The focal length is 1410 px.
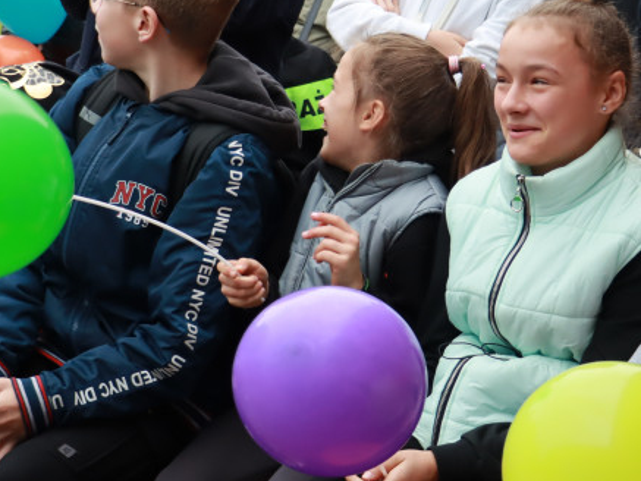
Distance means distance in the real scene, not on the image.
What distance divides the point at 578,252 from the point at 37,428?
1195 mm

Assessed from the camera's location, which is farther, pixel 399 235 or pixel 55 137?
pixel 399 235

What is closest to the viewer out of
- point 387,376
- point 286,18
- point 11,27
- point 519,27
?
point 387,376

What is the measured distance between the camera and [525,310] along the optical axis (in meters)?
2.80

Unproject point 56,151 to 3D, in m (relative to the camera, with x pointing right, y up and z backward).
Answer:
(-0.48, 0.16, -2.58)

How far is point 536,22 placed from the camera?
2919 millimetres

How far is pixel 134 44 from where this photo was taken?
129 inches

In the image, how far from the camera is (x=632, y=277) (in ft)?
9.09

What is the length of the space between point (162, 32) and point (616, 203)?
44.1 inches

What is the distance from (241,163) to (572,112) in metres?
0.75

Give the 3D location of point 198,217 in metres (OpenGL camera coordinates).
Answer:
(-0.26, 0.05, -3.09)

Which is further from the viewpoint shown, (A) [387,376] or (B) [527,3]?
(B) [527,3]

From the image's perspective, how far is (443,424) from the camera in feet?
9.33

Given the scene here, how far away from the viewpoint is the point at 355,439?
7.94 ft

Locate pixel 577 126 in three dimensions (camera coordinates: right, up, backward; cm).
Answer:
(53, 23, -289)

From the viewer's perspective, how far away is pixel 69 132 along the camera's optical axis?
3.51 m

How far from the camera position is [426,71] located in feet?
10.8

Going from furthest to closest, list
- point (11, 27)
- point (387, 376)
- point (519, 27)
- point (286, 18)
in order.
point (11, 27) > point (286, 18) > point (519, 27) > point (387, 376)

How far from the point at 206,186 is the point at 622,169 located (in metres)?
0.90

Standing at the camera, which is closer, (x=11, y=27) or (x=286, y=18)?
(x=286, y=18)

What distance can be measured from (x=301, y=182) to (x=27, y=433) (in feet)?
2.89

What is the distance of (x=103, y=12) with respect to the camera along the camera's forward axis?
10.6 ft

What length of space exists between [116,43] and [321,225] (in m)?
0.66
